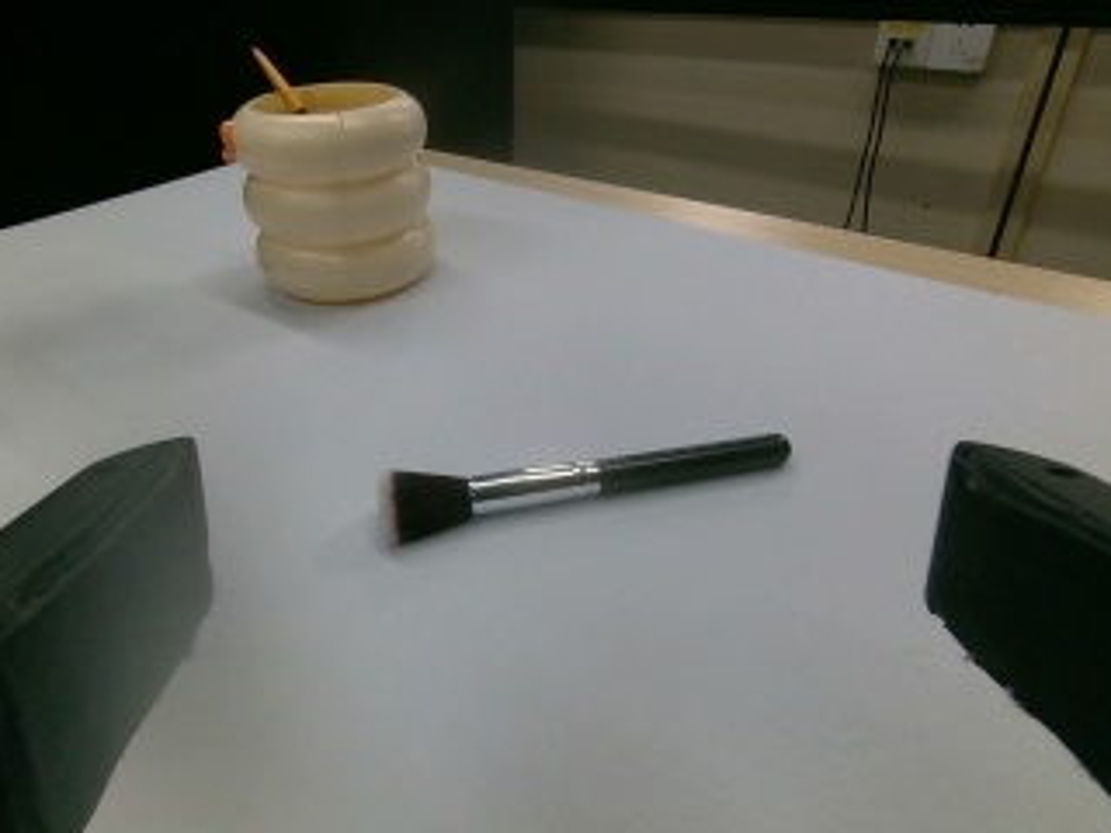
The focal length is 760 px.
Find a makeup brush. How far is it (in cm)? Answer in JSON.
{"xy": [432, 501], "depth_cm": 25.3}
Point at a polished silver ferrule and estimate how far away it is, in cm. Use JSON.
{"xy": [543, 484], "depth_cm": 26.1}
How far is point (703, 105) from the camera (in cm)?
150.2
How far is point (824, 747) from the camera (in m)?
0.185
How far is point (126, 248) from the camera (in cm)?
50.5
